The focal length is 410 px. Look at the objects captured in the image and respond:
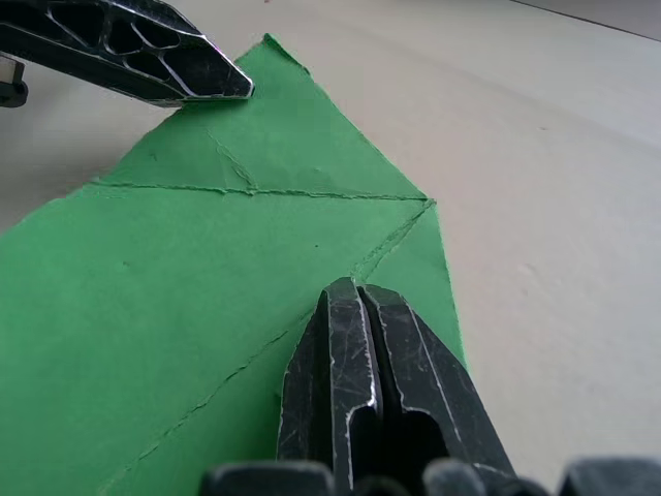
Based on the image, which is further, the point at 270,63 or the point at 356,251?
the point at 270,63

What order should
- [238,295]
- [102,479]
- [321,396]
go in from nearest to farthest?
[321,396] < [102,479] < [238,295]

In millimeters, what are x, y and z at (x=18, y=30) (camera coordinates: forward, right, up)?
(102, -80, 55)

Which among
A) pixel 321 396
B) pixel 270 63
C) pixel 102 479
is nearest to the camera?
pixel 321 396

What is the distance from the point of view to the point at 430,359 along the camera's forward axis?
0.067 m

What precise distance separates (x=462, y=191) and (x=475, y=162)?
0.040ft

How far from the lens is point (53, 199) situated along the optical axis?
12.9 cm

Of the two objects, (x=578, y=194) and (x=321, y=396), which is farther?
(x=578, y=194)

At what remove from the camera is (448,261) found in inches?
4.10

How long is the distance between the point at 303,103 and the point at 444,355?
10.2cm

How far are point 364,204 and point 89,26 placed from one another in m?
0.087

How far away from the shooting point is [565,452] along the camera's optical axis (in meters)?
0.079

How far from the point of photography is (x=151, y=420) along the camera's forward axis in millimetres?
94

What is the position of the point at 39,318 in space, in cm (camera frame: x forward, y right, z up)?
(10.8, -7.9, -2.0)

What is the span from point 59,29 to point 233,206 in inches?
2.46

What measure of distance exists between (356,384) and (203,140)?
99 mm

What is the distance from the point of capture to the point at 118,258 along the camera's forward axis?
0.384 feet

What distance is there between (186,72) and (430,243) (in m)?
0.083

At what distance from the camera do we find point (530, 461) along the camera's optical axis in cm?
7.9

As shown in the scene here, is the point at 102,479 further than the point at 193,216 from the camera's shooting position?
No

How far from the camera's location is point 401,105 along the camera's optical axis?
0.435 ft

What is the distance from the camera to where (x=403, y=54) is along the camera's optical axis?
0.148 m

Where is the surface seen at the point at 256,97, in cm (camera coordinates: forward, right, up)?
(13.6, -2.5, 5.0)
